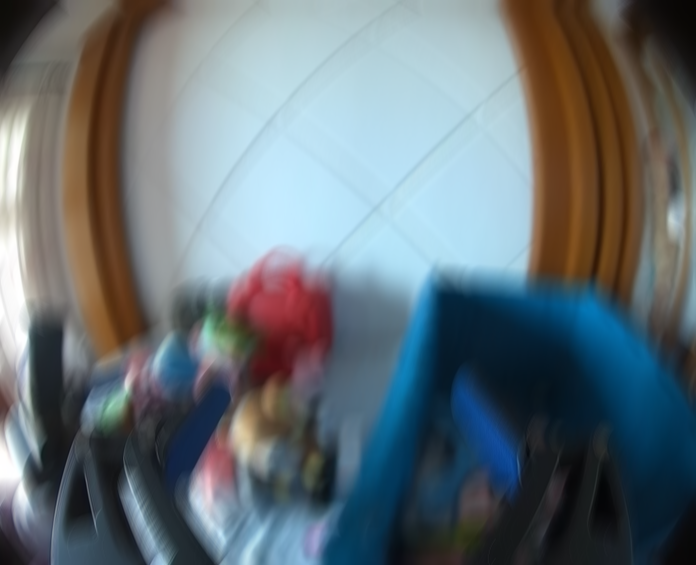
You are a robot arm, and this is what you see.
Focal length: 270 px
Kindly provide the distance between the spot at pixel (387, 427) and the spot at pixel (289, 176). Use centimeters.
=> 72.2 centimetres
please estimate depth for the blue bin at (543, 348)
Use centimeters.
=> 49.1 centimetres
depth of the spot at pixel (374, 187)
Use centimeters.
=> 70.5 centimetres
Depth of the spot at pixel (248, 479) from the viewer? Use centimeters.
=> 32.5 centimetres
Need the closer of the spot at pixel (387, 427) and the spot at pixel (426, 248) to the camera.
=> the spot at pixel (387, 427)
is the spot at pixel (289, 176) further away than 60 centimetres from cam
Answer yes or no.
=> yes
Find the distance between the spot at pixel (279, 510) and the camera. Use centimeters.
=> 34.1 centimetres
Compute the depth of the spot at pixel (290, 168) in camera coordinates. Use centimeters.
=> 71.1 centimetres
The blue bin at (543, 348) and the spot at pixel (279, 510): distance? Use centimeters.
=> 64.2 centimetres
